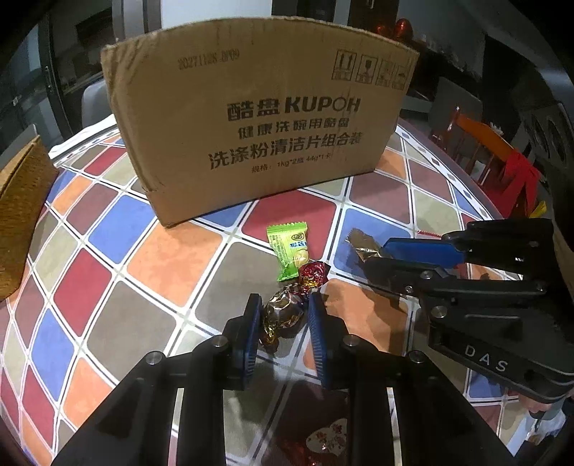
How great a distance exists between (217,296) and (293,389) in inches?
3.09

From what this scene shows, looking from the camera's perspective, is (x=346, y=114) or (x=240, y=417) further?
(x=346, y=114)

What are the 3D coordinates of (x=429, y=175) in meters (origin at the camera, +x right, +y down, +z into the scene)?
(0.201, -0.095, 0.248)

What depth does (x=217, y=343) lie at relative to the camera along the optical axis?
0.255ft

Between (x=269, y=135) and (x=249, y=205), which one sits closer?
(x=269, y=135)

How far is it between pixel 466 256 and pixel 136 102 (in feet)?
0.693

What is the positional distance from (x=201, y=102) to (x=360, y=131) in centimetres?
13.2

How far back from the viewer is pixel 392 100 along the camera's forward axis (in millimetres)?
145

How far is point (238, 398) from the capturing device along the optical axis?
0.346 feet

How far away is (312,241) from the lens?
172 millimetres

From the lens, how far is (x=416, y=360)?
0.063 m

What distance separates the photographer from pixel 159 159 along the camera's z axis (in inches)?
4.51

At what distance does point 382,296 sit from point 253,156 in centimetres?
13.8

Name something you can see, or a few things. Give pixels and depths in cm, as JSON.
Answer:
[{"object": "gold packet", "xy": [362, 242], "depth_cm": 14.0}, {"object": "chequered tablecloth", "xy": [151, 258], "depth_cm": 15.2}, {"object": "brown foil candy", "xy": [285, 315], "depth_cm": 11.1}, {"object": "green snack packet", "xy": [290, 253], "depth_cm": 14.9}, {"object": "red foil candy", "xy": [313, 274], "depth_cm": 12.3}]

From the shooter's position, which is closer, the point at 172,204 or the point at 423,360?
the point at 423,360

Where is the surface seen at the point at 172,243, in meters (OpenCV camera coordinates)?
(-0.090, 0.000, 0.161)

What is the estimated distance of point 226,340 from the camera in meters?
0.080

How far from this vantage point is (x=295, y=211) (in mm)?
188
